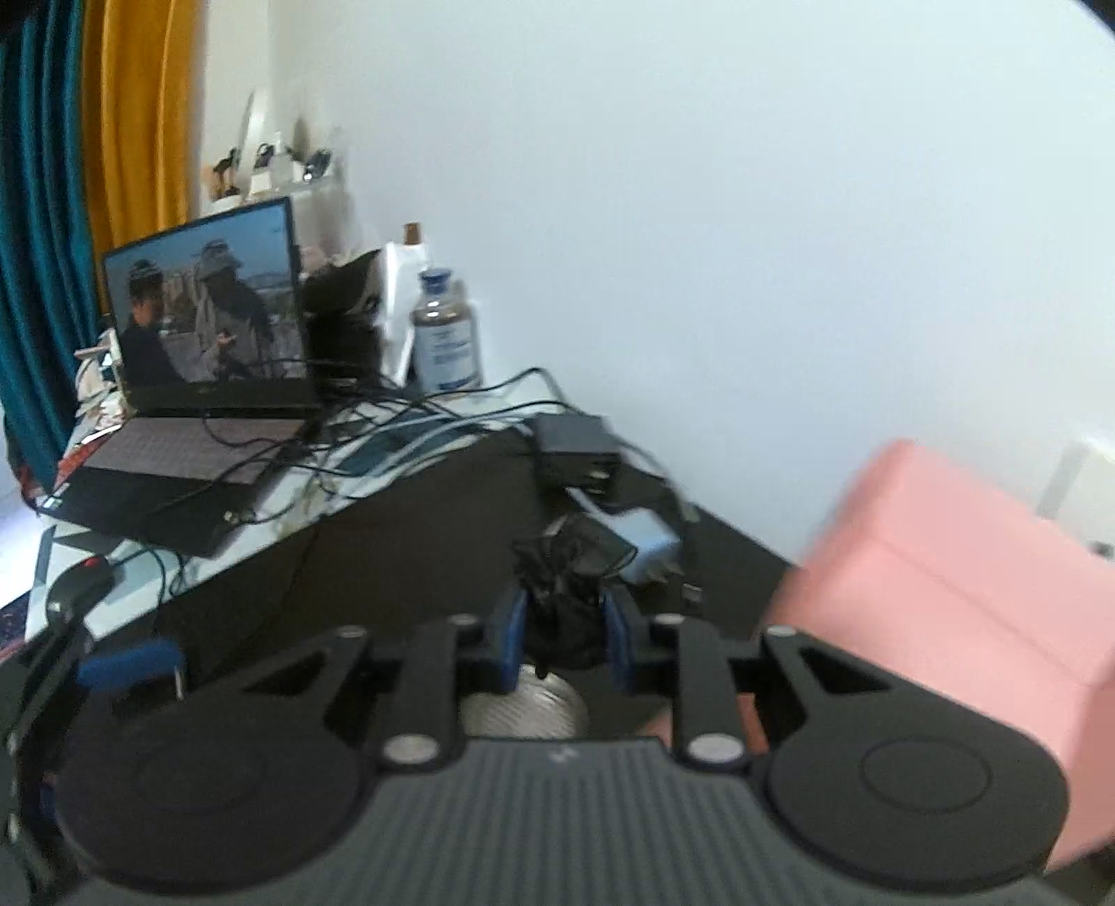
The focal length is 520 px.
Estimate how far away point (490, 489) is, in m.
0.400
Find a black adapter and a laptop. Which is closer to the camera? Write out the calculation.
Black adapter: at (575, 448), depth ≈ 37.5 cm
Laptop: at (203, 297), depth ≈ 47.7 cm
Depths: 37.5 < 47.7
Closer: black adapter
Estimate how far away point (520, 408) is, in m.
0.486
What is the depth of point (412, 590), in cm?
31.9
